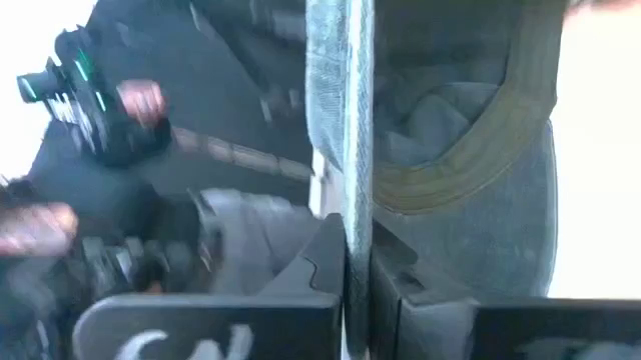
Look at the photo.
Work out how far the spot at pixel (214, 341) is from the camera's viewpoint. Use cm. ~3.6 centimeters
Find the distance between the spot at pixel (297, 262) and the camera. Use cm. ~7.1 centimeters
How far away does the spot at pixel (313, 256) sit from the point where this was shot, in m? ~0.073 meters
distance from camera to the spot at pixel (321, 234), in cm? ~8.6 centimeters
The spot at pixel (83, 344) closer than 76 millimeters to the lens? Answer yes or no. yes
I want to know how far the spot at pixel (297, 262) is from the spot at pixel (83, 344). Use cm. ~4.1 centimeters
